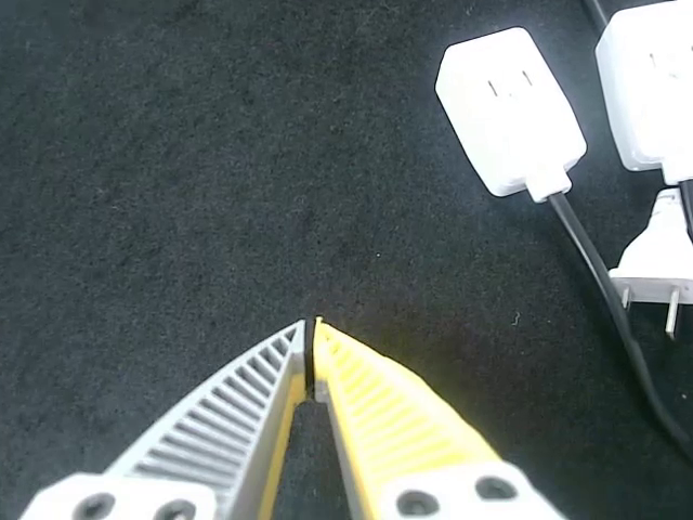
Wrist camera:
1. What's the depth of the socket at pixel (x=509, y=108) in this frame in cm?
15.3cm
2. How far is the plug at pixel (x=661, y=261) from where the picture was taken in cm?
14.6cm
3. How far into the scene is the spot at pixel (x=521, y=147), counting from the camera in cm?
15.0cm
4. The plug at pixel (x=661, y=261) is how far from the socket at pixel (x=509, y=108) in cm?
6.4cm
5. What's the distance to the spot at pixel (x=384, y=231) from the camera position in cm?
16.3cm
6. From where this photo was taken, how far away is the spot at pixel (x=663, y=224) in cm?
15.3cm
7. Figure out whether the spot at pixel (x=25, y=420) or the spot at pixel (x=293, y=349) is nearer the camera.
The spot at pixel (x=293, y=349)
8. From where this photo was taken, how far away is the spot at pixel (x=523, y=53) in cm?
15.6cm
